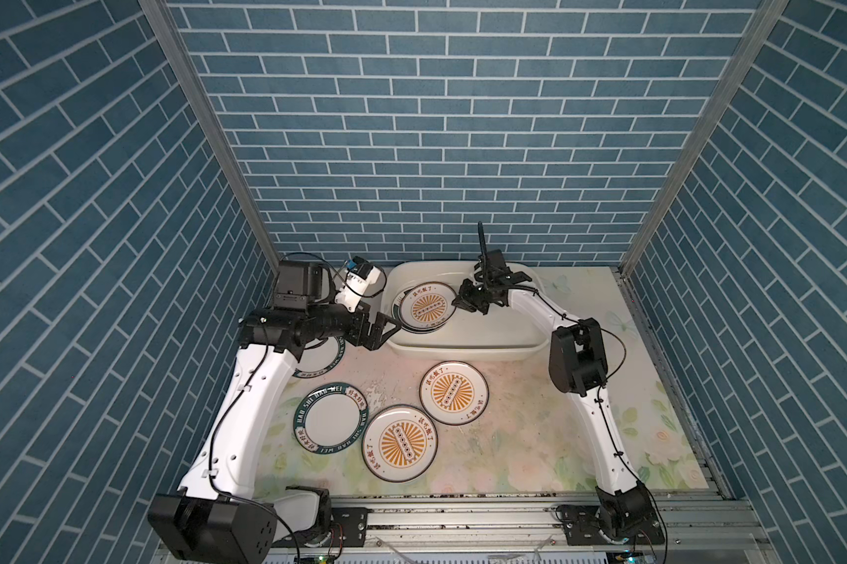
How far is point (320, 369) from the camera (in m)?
0.979
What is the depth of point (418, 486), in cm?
80.8
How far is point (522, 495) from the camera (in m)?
0.822
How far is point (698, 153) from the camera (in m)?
0.933
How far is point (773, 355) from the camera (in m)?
0.723
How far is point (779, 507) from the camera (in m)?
0.714
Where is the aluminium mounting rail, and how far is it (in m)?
(694, 524), 0.772 m
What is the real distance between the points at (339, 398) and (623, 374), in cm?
66.2
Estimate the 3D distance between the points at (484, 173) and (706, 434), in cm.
88.5
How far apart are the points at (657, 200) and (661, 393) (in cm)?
54.9
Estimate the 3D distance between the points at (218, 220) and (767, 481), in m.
1.382
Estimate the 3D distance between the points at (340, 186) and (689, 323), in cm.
102.5
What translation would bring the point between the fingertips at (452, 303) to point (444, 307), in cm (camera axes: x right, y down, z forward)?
-2.3, 1.3, 1.0
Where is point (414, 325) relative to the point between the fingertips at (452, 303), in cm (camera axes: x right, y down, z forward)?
-10.9, 6.3, -2.1
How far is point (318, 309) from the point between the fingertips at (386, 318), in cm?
16.1
